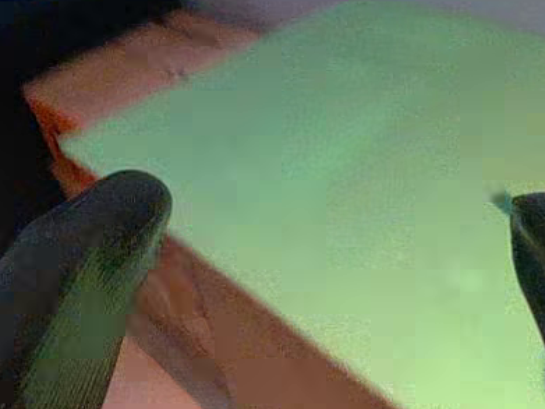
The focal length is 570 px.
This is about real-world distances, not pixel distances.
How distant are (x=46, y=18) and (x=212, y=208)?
51.8 centimetres

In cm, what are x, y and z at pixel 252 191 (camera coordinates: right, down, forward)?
(-1.5, -0.9, 43.9)

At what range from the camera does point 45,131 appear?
829mm

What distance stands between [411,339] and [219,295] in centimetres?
15.4

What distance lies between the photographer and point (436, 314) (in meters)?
0.35

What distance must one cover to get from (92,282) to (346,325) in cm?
28.8

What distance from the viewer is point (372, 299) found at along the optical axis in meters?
0.36

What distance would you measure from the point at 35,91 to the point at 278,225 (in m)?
0.54

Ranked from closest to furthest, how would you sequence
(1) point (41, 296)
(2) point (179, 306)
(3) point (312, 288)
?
(1) point (41, 296), (3) point (312, 288), (2) point (179, 306)

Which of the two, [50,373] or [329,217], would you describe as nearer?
[50,373]

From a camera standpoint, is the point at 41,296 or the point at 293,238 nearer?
the point at 41,296

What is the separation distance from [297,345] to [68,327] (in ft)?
1.00

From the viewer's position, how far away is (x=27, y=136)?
84.2 cm

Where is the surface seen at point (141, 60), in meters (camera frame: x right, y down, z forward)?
(-0.189, -0.206, 0.807)

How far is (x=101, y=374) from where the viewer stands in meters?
0.08

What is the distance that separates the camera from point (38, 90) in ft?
2.60

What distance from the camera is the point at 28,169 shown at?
870mm

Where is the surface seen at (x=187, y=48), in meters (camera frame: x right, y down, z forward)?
(-0.125, -0.227, 0.816)

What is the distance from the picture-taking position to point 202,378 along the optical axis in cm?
89.4

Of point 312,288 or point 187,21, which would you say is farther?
point 187,21

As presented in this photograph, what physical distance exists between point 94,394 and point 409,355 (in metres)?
0.28

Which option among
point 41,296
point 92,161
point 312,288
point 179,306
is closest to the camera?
point 41,296

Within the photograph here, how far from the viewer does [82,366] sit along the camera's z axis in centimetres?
7.5
